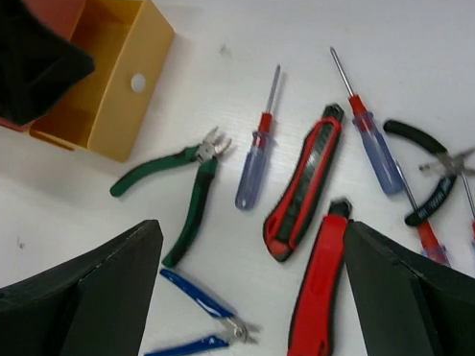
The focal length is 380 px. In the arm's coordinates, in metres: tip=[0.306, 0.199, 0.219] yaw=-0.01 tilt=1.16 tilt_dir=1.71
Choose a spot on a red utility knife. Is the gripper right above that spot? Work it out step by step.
Red utility knife: pixel (309, 344)
Where the gripper would land: (329, 259)
Offset right in the image ≈ -0.020 m
Offset up in the image ≈ -0.071 m
Image right, in the arm's axes = (cos(yaw), sin(yaw)) = (cos(-0.01), sin(-0.01)) = (1.000, -0.010)
Image up, in the arm's axes = (-sin(yaw), cos(yaw)) = (0.010, 1.000)
Move = offset right * image right + offset up * image up = -0.020 * (1.000, -0.010) + (-0.071) * (0.010, 1.000) = (-0.021, -0.071) m
New position = tip + move = (0.306, 0.199) + (-0.021, -0.071) = (0.285, 0.128) m
Length of the move = sqrt((-0.021)^2 + (-0.071)^2) = 0.074 m
Lined up (within 0.02 m)? 0.074 >= 0.02, so no
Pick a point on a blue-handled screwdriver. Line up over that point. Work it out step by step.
Blue-handled screwdriver: pixel (254, 167)
Where the gripper would land: (329, 259)
Offset right in the image ≈ -0.070 m
Offset up in the image ≈ 0.092 m
Image right, in the arm's axes = (cos(yaw), sin(yaw)) = (cos(-0.01), sin(-0.01)) = (1.000, -0.010)
Image up, in the arm's axes = (-sin(yaw), cos(yaw)) = (0.010, 1.000)
Move = offset right * image right + offset up * image up = -0.070 * (1.000, -0.010) + 0.092 * (0.010, 1.000) = (-0.069, 0.093) m
New position = tip + move = (0.306, 0.199) + (-0.069, 0.093) = (0.237, 0.292) m
Length of the move = sqrt((-0.069)^2 + 0.093^2) = 0.116 m
Lined up to begin with (within 0.02 m)? 0.116 >= 0.02, so no
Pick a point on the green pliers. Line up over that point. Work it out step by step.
Green pliers: pixel (205, 153)
Where the gripper would land: (329, 259)
Offset right in the image ≈ -0.126 m
Offset up in the image ≈ 0.115 m
Image right, in the arm's axes = (cos(yaw), sin(yaw)) = (cos(-0.01), sin(-0.01)) = (1.000, -0.010)
Image up, in the arm's axes = (-sin(yaw), cos(yaw)) = (0.010, 1.000)
Move = offset right * image right + offset up * image up = -0.126 * (1.000, -0.010) + 0.115 * (0.010, 1.000) = (-0.125, 0.116) m
New position = tip + move = (0.306, 0.199) + (-0.125, 0.116) = (0.181, 0.315) m
Length of the move = sqrt((-0.125)^2 + 0.116^2) = 0.171 m
Lined up to begin with (within 0.02 m)? 0.171 >= 0.02, so no
